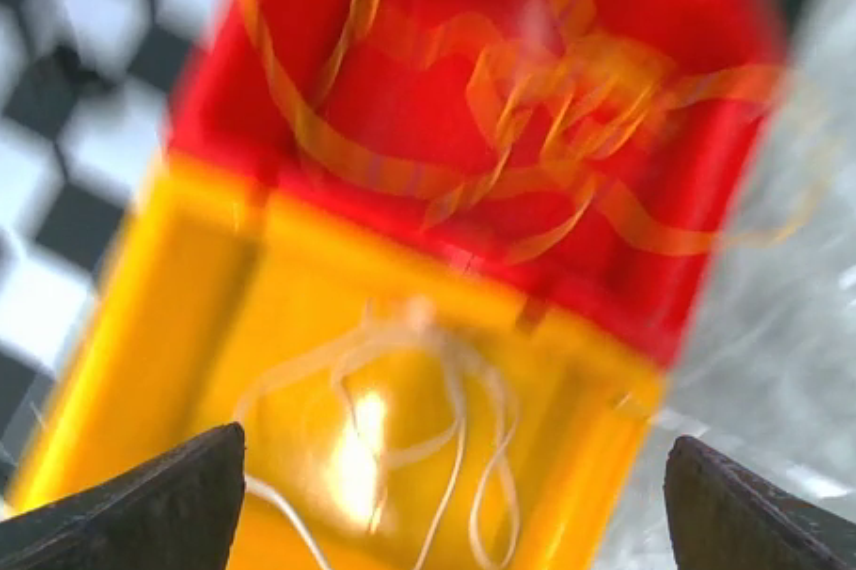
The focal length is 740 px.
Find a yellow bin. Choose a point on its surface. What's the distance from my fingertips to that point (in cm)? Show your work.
Where the fingertips would meet: pixel (453, 449), depth ~ 14.9 cm
Yellow bin: pixel (232, 277), depth ~ 28.3 cm
Forward = object depth - fingertip depth = 28.3 - 14.9 = 13.4 cm
Right of the fingertips ~ -9.1 cm
Down from the fingertips ~ -5.0 cm
Straight-line distance = sqrt(forward**2 + right**2 + down**2) = sqrt(13.4**2 + (-9.1)**2 + (-5.0)**2) = 17.0 cm
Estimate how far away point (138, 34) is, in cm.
27.9
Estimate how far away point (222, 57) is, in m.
0.222
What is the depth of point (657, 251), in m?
0.257
